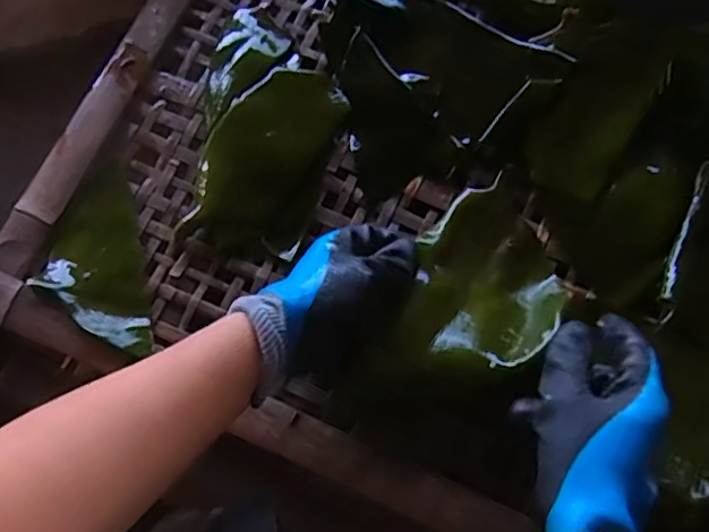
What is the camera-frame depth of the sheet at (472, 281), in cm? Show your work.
Edges: (501, 170), (502, 367)
Actual size parallel to the image plane: about 15.0 cm
Size in pixels = sqrt((502 - 501)^2 + (367 - 170)^2) = 197 px
Focal length: about 640 px
Depth = focal length * actual size / size in pixels = 640 * 15.0 / 197 = 48.7 cm
